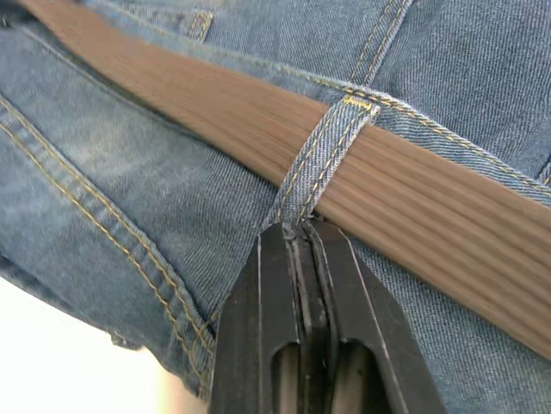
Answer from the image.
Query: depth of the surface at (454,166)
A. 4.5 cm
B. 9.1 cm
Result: B
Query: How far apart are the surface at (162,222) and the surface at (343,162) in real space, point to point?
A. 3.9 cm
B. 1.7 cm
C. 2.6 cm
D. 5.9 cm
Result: D
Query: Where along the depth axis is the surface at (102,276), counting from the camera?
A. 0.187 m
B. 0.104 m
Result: B
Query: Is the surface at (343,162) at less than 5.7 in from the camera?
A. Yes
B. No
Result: A
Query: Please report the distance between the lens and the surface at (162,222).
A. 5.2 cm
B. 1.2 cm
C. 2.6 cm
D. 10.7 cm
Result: D
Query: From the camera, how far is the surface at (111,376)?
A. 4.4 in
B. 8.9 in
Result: A
